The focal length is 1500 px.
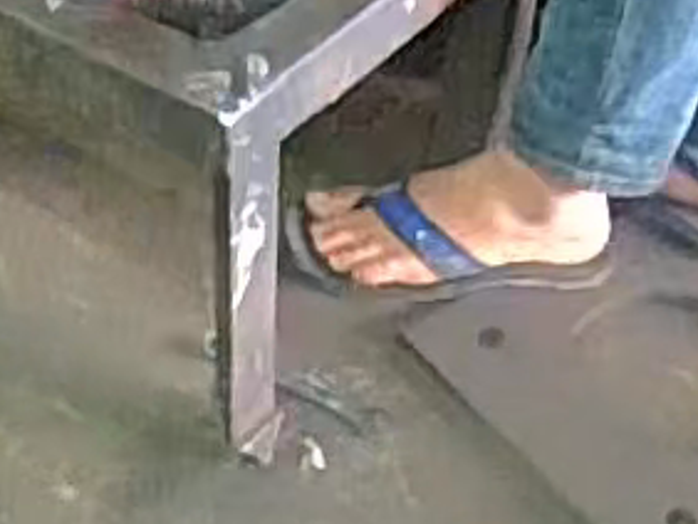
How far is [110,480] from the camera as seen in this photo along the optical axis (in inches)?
41.57

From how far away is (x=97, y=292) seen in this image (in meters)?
1.19

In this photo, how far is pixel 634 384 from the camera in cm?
115.1

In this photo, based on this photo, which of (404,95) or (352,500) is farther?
(404,95)

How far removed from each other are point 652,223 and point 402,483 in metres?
0.33

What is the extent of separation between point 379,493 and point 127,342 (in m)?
0.23

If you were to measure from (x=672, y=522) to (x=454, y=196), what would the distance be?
300 mm

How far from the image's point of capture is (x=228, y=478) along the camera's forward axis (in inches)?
41.78

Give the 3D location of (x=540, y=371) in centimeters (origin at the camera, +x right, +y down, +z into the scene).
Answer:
(14.6, 8.4, 114.8)

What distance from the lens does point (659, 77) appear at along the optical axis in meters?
1.03

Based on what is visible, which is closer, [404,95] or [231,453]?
[231,453]

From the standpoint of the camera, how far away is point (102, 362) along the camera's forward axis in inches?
44.67

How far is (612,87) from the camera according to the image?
1.03 meters

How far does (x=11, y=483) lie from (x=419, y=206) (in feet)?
1.24

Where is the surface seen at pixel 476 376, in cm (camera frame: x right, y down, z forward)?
(9.6, 8.7, 113.7)

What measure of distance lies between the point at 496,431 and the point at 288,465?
0.510 ft

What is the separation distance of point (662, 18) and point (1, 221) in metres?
0.59

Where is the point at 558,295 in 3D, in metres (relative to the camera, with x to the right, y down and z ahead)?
(0.166, 0.026, 1.192)

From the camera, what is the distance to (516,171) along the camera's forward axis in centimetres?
116.1

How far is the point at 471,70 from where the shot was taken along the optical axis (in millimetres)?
1184
